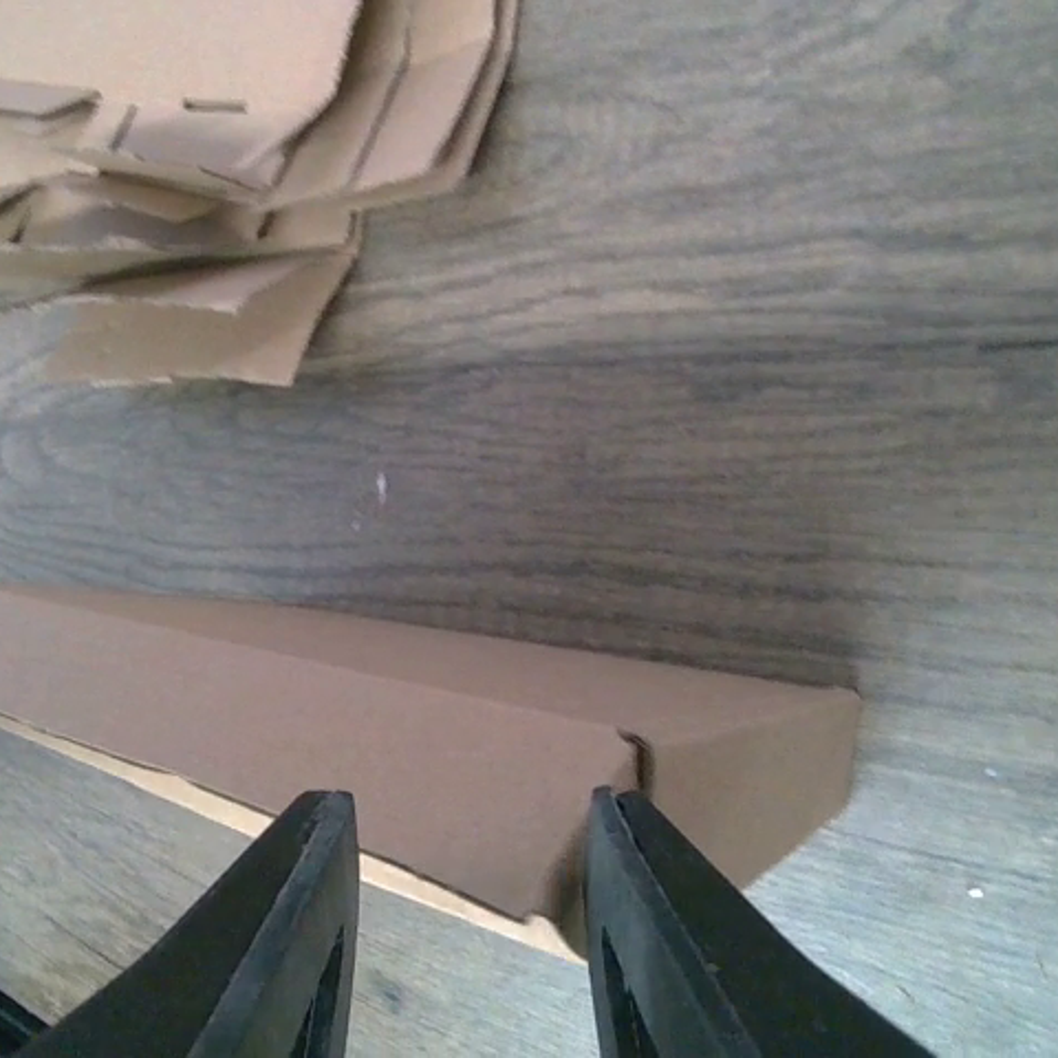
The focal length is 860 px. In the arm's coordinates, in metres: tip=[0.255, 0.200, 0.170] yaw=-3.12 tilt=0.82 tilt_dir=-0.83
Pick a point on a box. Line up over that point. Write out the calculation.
Box: pixel (472, 743)
Where the gripper would land: (501, 830)
Offset right in the picture ≈ -0.013 m
Offset up in the picture ≈ 0.008 m
Picture right, in the arm's axes = (cos(yaw), sin(yaw)) = (cos(-3.12), sin(-3.12)) = (-1.000, -0.022)
Picture up, in the arm's axes = (-sin(yaw), cos(yaw)) = (0.022, -1.000)
Move = offset right · picture right + offset up · picture up = -0.013 · (-1.000, -0.022) + 0.008 · (0.022, -1.000) = (0.013, -0.008) m
Target = tip + move = (0.255, 0.200) + (0.013, -0.008) = (0.268, 0.192) m
Length of the move = √(0.013² + (-0.008)²) = 0.015 m
Lined up before moving (within 0.02 m)? 0.015 < 0.02, so yes
